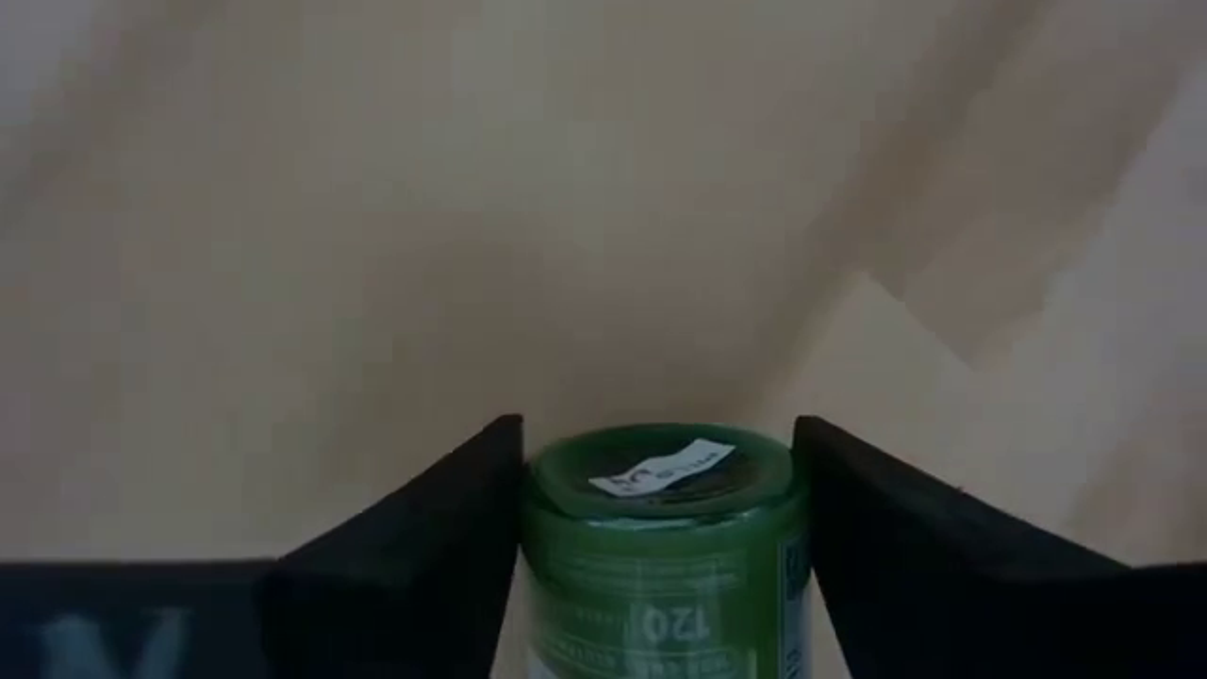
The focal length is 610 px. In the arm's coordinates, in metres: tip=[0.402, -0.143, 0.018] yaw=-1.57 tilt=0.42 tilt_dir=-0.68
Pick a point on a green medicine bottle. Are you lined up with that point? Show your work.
Green medicine bottle: at (659, 547)
Going straight down, the gripper lands at: (663, 451)
Error right in the image ≈ -0.012 m
Error up in the image ≈ -0.006 m
Image right, in the arm's axes = (cos(yaw), sin(yaw)) = (cos(-1.57), sin(-1.57)) = (0.001, -1.000)
Image up, in the arm's axes = (-sin(yaw), cos(yaw)) = (1.000, 0.001)
Move = error right × image right + error up × image up = -0.012 × (0.001, -1.000) + (-0.006) × (1.000, 0.001) = (-0.006, 0.012) m
New position = tip + move = (0.402, -0.143) + (-0.006, 0.012) = (0.396, -0.131) m
Distance to move = √((-0.006)² + 0.012²) = 0.013 m
Lined up (within 0.02 m)? 0.013 < 0.02, so yes
